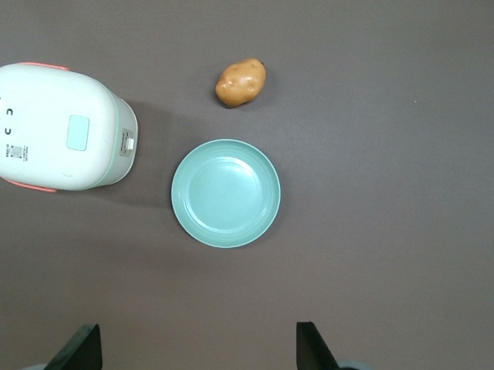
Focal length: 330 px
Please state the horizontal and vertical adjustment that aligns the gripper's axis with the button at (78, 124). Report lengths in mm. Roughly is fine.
181 left; 124 up
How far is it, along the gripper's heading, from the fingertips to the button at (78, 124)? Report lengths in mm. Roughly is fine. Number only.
294
